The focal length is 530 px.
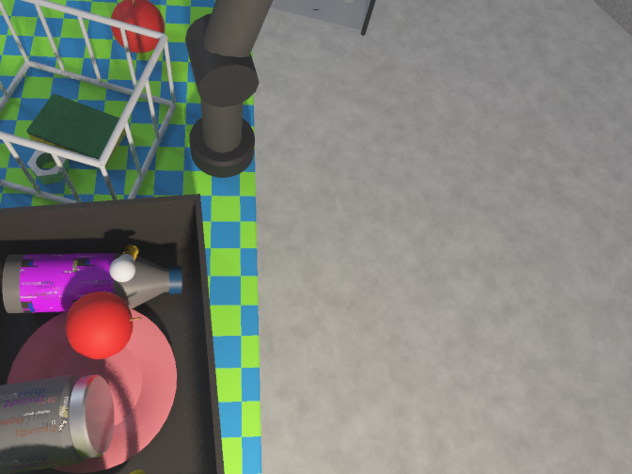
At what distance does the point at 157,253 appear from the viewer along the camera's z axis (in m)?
0.61

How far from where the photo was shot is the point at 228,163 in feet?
2.10

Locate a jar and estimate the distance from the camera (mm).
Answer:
(43,423), 430 mm

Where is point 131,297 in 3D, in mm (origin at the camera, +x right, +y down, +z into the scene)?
(-187, 62, 531)

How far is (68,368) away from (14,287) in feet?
0.34

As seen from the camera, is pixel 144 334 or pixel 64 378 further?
pixel 144 334

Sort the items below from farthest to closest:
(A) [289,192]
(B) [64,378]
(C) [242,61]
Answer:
(A) [289,192]
(C) [242,61]
(B) [64,378]

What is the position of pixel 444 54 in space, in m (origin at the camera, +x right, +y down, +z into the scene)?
(0.485, -0.692, 2.050)

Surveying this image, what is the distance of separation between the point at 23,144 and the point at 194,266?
218 mm

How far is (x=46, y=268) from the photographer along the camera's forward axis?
1.663 feet

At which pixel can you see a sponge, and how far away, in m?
(74, 127), 0.639 m

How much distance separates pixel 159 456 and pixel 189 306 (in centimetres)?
15.7

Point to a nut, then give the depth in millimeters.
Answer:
[49, 174], 613 millimeters

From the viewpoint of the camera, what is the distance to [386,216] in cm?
171.8

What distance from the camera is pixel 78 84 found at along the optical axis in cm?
69.5

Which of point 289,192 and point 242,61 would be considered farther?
point 289,192

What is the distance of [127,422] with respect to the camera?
0.53 m

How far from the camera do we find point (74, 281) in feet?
1.68

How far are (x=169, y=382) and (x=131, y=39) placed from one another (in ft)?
1.46

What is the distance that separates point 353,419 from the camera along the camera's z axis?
1.44 metres
